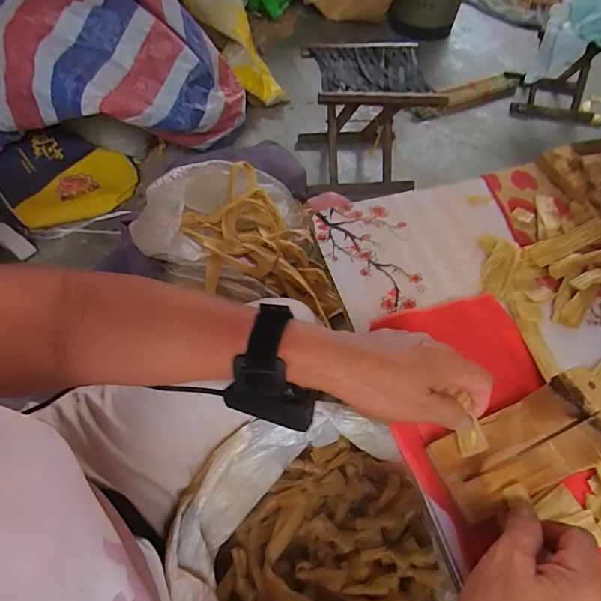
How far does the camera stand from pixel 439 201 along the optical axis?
507 millimetres

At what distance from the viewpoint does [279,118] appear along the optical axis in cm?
143.0

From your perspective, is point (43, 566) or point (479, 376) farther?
point (479, 376)

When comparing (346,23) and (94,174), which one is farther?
(346,23)

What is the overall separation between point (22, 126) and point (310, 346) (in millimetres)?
1119

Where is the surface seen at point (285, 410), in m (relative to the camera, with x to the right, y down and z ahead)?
(-0.012, 0.083, 0.318)

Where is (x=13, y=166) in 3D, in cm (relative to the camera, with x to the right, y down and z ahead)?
(-75.0, -34.9, 109.3)

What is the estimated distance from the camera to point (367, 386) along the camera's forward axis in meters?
0.272

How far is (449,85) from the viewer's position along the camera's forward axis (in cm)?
160.3

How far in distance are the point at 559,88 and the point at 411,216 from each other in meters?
1.646

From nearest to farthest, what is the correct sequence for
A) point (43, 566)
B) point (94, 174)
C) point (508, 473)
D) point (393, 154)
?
1. point (43, 566)
2. point (508, 473)
3. point (94, 174)
4. point (393, 154)

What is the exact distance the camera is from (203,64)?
42.08 inches

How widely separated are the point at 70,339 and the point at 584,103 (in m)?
2.052

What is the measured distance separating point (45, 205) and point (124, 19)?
0.486 meters

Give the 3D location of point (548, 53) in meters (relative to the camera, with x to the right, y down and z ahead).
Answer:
(0.844, -0.839, 1.423)

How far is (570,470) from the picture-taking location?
0.314 meters

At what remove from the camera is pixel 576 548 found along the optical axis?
243mm

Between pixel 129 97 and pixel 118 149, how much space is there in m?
0.209

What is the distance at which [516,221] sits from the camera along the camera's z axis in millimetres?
481

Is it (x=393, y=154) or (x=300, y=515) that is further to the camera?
(x=393, y=154)

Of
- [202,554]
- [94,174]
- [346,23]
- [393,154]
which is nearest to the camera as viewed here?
[202,554]

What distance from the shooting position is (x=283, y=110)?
56.44 inches

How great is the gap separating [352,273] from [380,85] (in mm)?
827
